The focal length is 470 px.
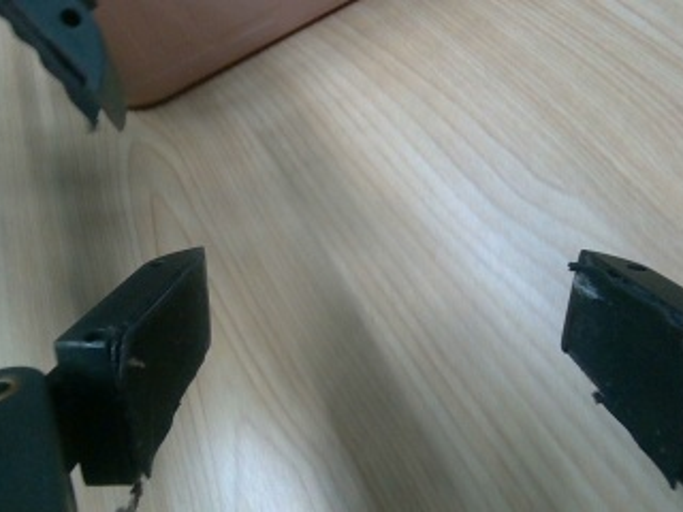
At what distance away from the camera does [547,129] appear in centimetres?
17.2

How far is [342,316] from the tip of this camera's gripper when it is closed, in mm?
43

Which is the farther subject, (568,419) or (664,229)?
(664,229)

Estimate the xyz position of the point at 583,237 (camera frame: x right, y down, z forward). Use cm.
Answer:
(7.7, -0.6, 14.8)

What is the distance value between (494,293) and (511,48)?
0.383ft

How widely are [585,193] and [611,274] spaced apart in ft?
0.276

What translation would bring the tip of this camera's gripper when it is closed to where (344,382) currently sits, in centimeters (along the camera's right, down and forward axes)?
(-0.8, 3.2, 2.9)

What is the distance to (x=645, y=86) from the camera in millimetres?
173

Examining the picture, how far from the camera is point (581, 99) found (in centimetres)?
17.6

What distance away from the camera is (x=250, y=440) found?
139 millimetres

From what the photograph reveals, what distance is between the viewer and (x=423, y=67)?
20.4 centimetres

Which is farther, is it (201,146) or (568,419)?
(201,146)

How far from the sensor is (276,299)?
0.528ft

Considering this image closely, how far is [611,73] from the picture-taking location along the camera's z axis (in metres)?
0.179

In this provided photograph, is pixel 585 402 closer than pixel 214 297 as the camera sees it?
Yes

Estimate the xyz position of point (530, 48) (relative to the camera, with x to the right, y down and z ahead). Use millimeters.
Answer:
(80, -88, 196)

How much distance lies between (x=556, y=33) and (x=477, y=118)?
0.058m

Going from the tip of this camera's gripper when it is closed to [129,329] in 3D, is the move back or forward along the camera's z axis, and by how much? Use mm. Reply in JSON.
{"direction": "back", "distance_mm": 55}

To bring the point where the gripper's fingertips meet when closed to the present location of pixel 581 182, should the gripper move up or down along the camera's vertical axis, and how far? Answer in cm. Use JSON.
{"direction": "up", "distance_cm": 3.2}

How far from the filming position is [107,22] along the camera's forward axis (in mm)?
192

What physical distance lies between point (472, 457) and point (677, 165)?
0.386 ft

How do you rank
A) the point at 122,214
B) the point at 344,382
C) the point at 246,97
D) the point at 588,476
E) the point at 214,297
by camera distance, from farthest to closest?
the point at 246,97
the point at 122,214
the point at 214,297
the point at 344,382
the point at 588,476

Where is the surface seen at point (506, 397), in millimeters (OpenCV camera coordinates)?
(46, 40, 129)

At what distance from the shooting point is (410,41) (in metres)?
0.215

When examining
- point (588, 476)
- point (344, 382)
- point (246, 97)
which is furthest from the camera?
point (246, 97)

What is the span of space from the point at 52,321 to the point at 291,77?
14.7 cm

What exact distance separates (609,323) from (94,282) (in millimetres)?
177
